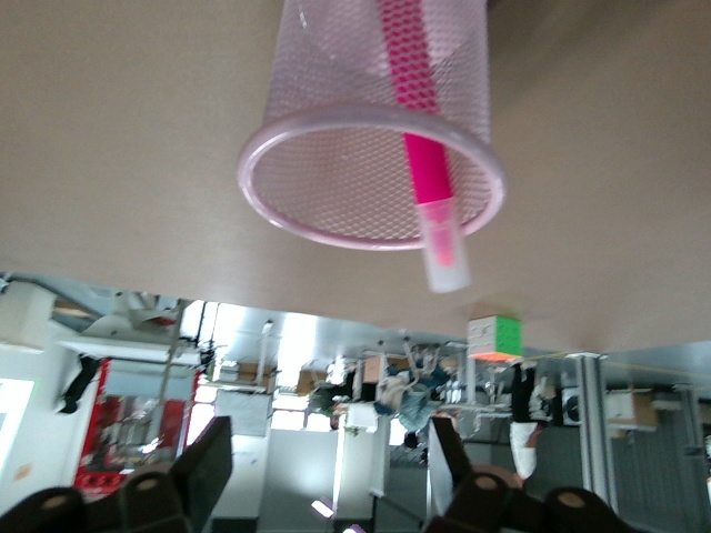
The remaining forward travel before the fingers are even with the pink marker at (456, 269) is 2 cm.
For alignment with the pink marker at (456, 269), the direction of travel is right.
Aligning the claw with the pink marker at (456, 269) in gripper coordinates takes 5 cm to the right and 6 cm up.
